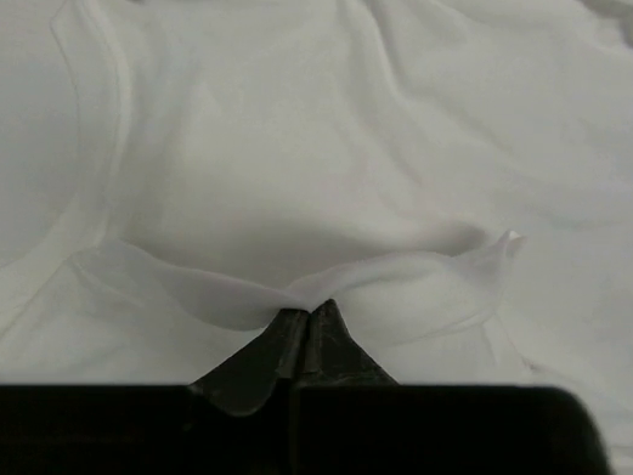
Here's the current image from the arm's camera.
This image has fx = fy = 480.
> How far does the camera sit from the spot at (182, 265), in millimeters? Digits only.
259
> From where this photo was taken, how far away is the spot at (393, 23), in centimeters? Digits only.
25.2
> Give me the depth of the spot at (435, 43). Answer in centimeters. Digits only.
25.6
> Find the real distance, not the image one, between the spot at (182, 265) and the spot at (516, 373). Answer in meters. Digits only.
0.207
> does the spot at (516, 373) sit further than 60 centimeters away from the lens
No
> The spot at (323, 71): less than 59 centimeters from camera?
Yes
